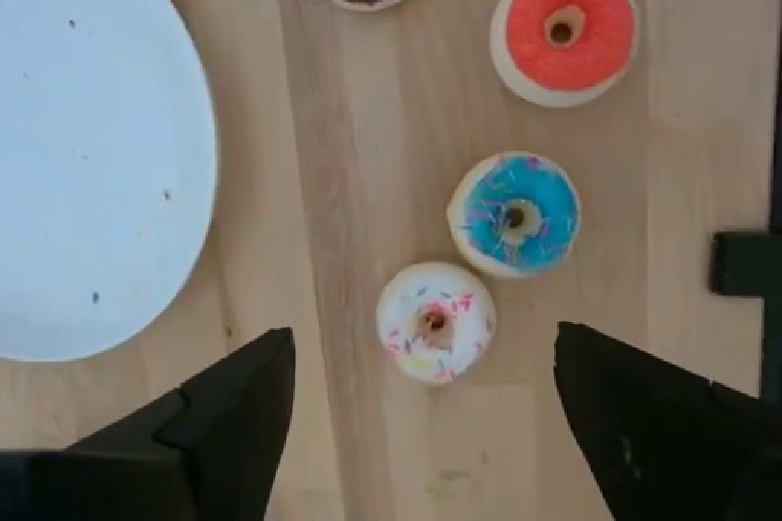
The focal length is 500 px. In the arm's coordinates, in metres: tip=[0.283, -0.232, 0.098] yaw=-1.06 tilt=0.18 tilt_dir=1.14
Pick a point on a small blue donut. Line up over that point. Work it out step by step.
Small blue donut: at (515, 207)
Where the gripper would land: (426, 247)
Gap right in the picture ≈ 0.034 m
Gap up in the picture ≈ 0.019 m
Picture right, in the arm's axes = (cos(yaw), sin(yaw)) = (cos(-1.06), sin(-1.06)) = (0.489, -0.872)
Picture up, in the arm's axes = (-sin(yaw), cos(yaw)) = (0.872, 0.489)
Move = gap right × picture right + gap up × picture up = 0.034 × (0.489, -0.872) + 0.019 × (0.872, 0.489) = (0.033, -0.020) m
Goal = tip + move = (0.283, -0.232) + (0.033, -0.020) = (0.316, -0.252) m
Distance to move = √(0.033² + (-0.020)²) = 0.039 m
Lined up before moving (within 0.02 m)? 0.039 ≥ 0.02, so no
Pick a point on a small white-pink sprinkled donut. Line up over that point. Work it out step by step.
Small white-pink sprinkled donut: at (437, 312)
Where the gripper would land: (426, 247)
Gap right in the picture ≈ 0.006 m
Gap up in the picture ≈ -0.025 m
Picture right, in the arm's axes = (cos(yaw), sin(yaw)) = (cos(-1.06), sin(-1.06)) = (0.489, -0.872)
Picture up, in the arm's axes = (-sin(yaw), cos(yaw)) = (0.872, 0.489)
Move = gap right × picture right + gap up × picture up = 0.006 × (0.489, -0.872) + (-0.025) × (0.872, 0.489) = (-0.019, -0.017) m
Goal = tip + move = (0.283, -0.232) + (-0.019, -0.017) = (0.264, -0.249) m
Distance to move = √((-0.019)² + (-0.017)²) = 0.025 m
Lined up before moving (within 0.02 m)? 0.025 ≥ 0.02, so no
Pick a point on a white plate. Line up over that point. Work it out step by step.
White plate: at (51, 159)
Where the gripper would land: (426, 247)
Gap right in the picture ≈ -0.171 m
Gap up in the picture ≈ 0.037 m
Picture right, in the arm's axes = (cos(yaw), sin(yaw)) = (cos(-1.06), sin(-1.06)) = (0.489, -0.872)
Picture up, in the arm's axes = (-sin(yaw), cos(yaw)) = (0.872, 0.489)
Move = gap right × picture right + gap up × picture up = -0.171 × (0.489, -0.872) + 0.037 × (0.872, 0.489) = (-0.051, 0.167) m
Goal = tip + move = (0.283, -0.232) + (-0.051, 0.167) = (0.232, -0.065) m
Distance to move = √((-0.051)² + 0.167²) = 0.175 m
Lined up before moving (within 0.02 m)? 0.175 ≥ 0.02, so no
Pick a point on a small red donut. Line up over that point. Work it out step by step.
Small red donut: at (565, 19)
Where the gripper would land: (426, 247)
Gap right in the picture ≈ 0.047 m
Gap up in the picture ≈ 0.085 m
Picture right, in the arm's axes = (cos(yaw), sin(yaw)) = (cos(-1.06), sin(-1.06)) = (0.489, -0.872)
Picture up, in the arm's axes = (-sin(yaw), cos(yaw)) = (0.872, 0.489)
Move = gap right × picture right + gap up × picture up = 0.047 × (0.489, -0.872) + 0.085 × (0.872, 0.489) = (0.097, 0.001) m
Goal = tip + move = (0.283, -0.232) + (0.097, 0.001) = (0.380, -0.231) m
Distance to move = √(0.097² + 0.001²) = 0.097 m
Lined up before moving (within 0.02 m)? 0.097 ≥ 0.02, so no
